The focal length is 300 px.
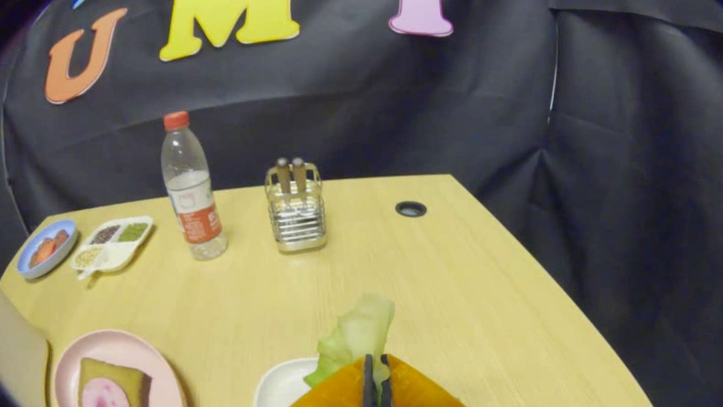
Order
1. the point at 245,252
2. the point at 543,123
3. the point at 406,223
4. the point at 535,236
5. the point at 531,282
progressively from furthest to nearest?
the point at 535,236 → the point at 543,123 → the point at 406,223 → the point at 245,252 → the point at 531,282

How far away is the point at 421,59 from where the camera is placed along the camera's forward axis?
0.655 metres

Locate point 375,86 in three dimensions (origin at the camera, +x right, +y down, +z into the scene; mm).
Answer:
(29, -336, 680)

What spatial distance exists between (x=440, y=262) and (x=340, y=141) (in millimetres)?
470

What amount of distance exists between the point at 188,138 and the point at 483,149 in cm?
73.8

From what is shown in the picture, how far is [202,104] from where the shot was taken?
1.980ft

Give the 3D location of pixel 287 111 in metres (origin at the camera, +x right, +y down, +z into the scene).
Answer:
(-0.181, -0.259, 0.669)

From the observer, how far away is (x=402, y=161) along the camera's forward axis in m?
0.797

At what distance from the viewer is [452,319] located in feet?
0.962

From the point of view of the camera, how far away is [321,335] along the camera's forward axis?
10.91 inches

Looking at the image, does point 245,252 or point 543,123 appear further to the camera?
point 543,123

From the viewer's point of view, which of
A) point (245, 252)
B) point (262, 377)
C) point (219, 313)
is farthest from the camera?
point (245, 252)

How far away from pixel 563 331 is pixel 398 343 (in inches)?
7.93

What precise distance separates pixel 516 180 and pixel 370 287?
679mm

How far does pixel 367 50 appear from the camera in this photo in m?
0.626

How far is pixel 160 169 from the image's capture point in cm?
63.8

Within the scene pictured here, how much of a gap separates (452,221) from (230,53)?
66.6 centimetres

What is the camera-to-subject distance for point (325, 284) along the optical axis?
353mm

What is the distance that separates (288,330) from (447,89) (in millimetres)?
722

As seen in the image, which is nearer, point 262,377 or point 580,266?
point 262,377

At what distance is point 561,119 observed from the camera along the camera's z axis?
641 millimetres

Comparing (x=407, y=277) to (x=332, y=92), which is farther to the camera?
(x=332, y=92)

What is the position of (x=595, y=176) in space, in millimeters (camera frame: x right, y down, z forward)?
(564, -94, 550)
